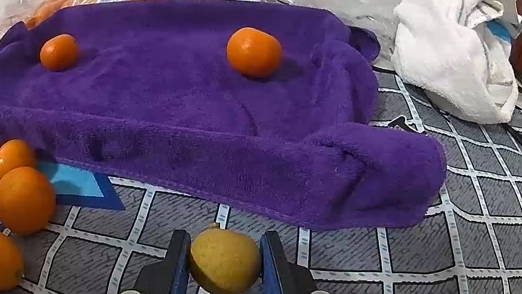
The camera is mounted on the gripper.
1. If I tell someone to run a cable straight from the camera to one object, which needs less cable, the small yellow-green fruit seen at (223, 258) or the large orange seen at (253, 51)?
the small yellow-green fruit
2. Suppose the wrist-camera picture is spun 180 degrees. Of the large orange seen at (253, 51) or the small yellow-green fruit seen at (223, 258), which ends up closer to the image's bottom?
the large orange
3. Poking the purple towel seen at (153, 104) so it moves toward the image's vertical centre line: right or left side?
left
